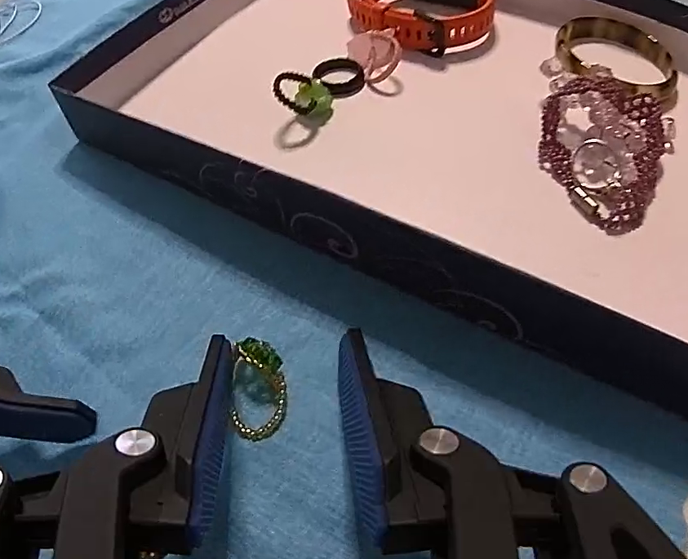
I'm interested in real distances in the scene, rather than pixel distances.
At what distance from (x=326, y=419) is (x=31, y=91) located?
0.247 m

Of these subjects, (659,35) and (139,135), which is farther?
(659,35)

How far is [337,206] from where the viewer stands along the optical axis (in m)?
0.126

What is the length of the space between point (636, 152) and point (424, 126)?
0.081 m

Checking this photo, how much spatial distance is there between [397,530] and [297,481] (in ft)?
0.170

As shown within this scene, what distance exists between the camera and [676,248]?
0.141 metres

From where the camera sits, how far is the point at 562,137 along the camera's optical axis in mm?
165

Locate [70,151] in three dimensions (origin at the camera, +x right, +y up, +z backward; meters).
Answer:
(-0.122, 0.056, -0.196)

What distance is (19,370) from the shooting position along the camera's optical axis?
137 mm

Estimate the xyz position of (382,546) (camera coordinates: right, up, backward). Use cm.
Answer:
(0.7, -4.3, -7.2)

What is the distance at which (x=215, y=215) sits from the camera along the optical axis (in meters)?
0.166

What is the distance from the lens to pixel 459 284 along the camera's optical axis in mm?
124

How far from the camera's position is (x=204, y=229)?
6.43 inches

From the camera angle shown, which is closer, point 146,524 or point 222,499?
point 146,524

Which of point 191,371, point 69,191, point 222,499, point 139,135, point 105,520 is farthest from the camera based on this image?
point 69,191

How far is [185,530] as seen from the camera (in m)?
0.067

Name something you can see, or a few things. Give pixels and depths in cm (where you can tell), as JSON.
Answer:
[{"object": "gold bead band", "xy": [259, 388]}, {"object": "purple beaded bracelet", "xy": [601, 160]}, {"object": "dark blue tray", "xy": [361, 258], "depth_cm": 14.1}, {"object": "gold bangle", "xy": [618, 54]}, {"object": "orange watch", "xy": [430, 5]}]

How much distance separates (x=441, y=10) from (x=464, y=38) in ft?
0.131
